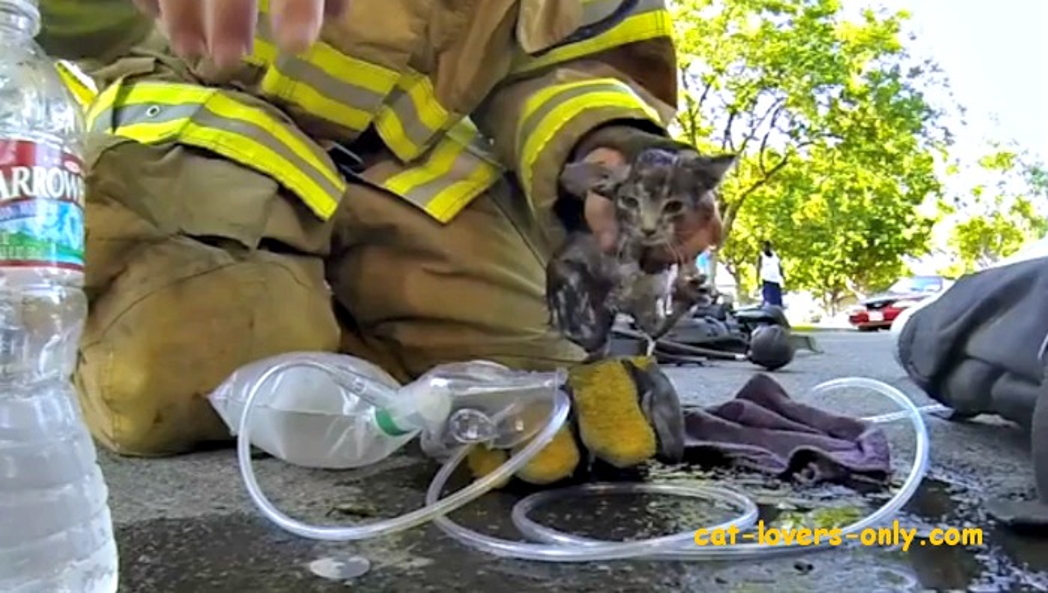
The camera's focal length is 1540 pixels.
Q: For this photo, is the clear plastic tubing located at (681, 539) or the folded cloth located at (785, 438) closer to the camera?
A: the clear plastic tubing
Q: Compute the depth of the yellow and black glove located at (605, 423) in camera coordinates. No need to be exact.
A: around 108 centimetres
